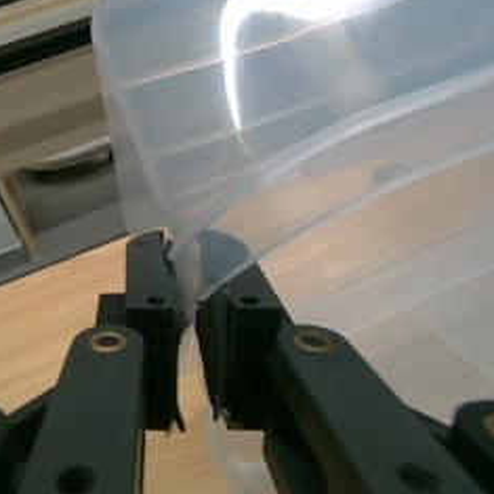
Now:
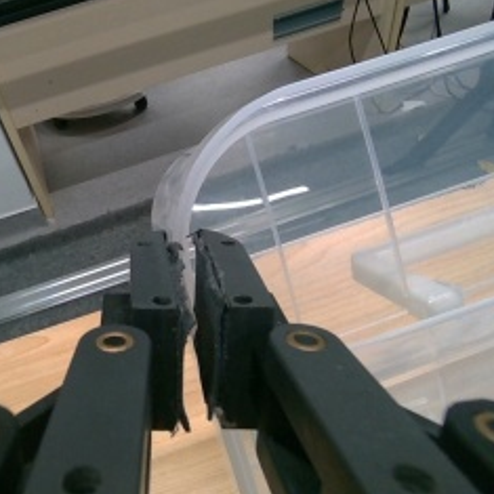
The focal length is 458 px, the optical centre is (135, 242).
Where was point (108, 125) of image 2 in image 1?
[84, 173]
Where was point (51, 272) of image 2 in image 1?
hidden
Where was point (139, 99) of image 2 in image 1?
[110, 149]
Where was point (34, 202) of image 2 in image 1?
[19, 242]
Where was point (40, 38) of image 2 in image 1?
[18, 95]
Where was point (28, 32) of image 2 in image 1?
[7, 90]
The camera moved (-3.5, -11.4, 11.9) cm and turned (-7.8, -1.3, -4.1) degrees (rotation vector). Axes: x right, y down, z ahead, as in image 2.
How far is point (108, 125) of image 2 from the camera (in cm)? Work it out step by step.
In image 1: (84, 173)
Lens distortion: small
Corrected for the turn = (84, 173) rotated by (7.8, 1.3, 4.1) degrees = (101, 105)
Parallax in y = 105 - 125 = -20 px
Pixels from centre = 105 - 242 = -137 px
Depth = (focal length * move down - pixels from centre * move ahead) / parallax = (458 * (-11.4) - (-137) * 11.9) / (-20) = (-5221.2 - (-1630.3)) / (-20) = -3590.9 / (-20) = 179.5 cm
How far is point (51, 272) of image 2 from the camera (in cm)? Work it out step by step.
In image 1: hidden, so can't triangulate
Depth by eye ≈ 131.5 cm
